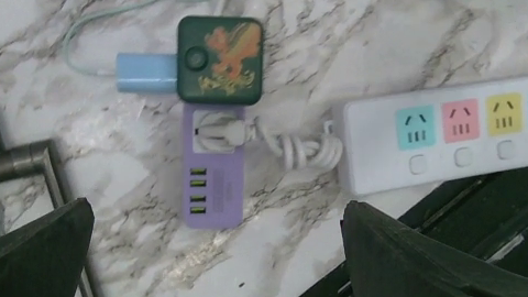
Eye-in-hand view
Operator: Scanning the image like a line of Arabic text, which would you come to first, the white power strip or the dark green socket block seen at (x=220, y=48)?
Robot: the white power strip
Operator: Is it true or false that the dark green socket block seen at (x=220, y=48) lies on the side of the white power strip opposite the left?
Robot: false
Operator: Turn the image upside down: which of the dark green socket block seen at (x=220, y=48) or the white power strip would now appear higher?
Robot: the white power strip
